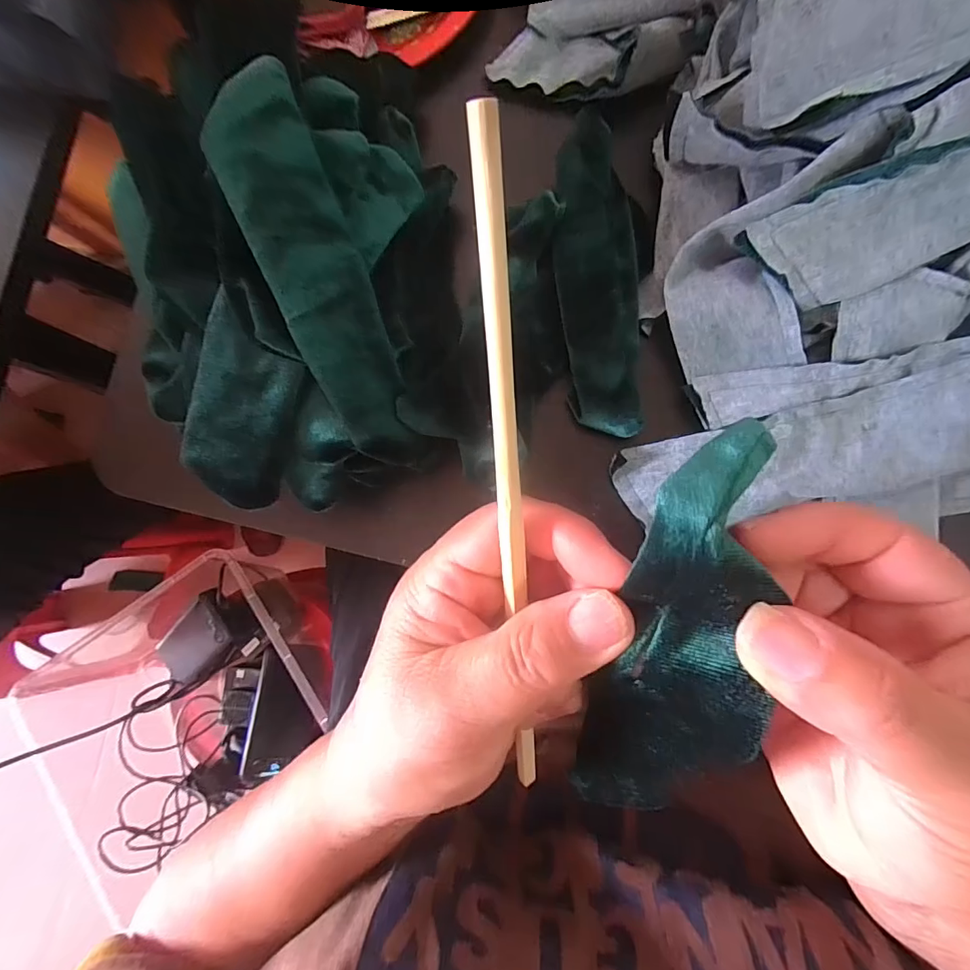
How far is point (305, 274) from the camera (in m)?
0.190
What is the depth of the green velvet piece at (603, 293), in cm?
24.0
